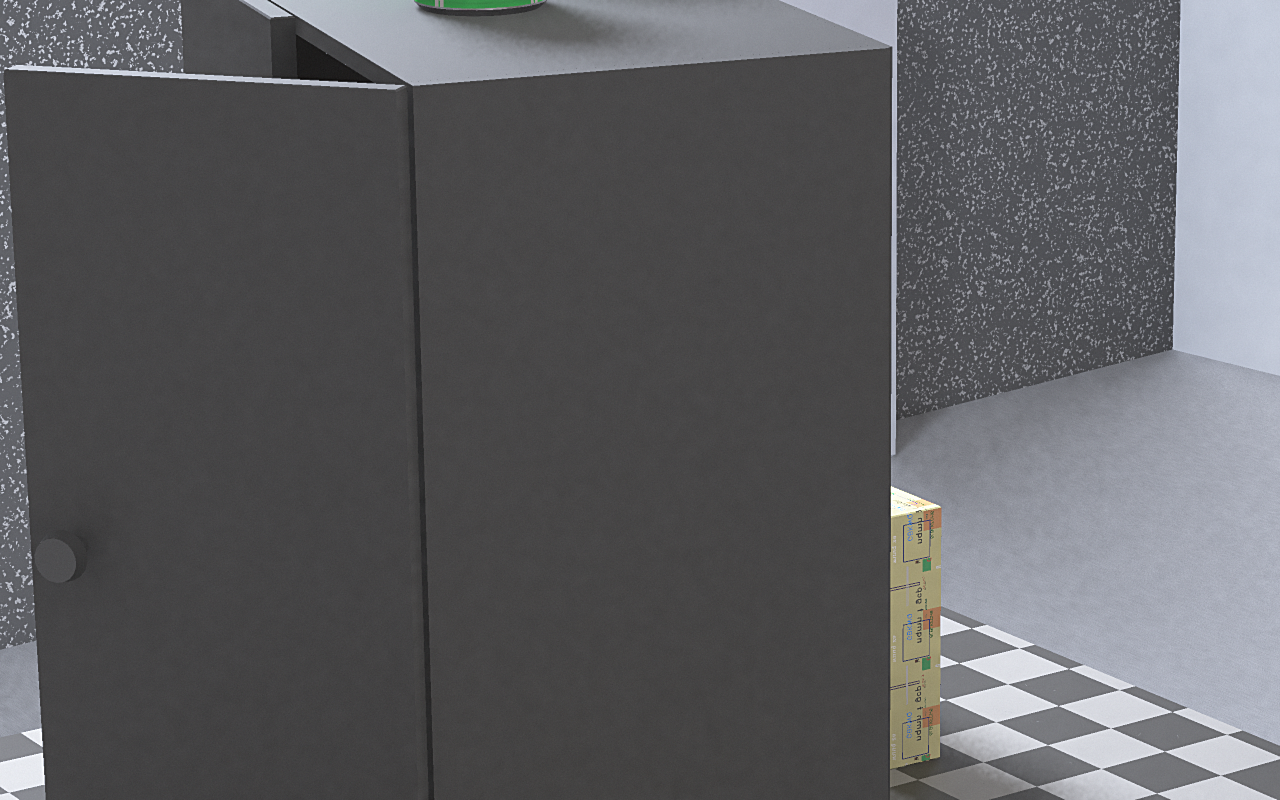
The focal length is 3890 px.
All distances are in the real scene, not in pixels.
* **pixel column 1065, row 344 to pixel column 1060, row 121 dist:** 0.34 m
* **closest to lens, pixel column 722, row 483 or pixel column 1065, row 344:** Pixel column 722, row 483
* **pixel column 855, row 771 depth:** 2.09 m
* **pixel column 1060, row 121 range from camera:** 5.60 m
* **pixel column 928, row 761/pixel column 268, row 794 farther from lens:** Pixel column 928, row 761
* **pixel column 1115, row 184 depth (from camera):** 5.71 m
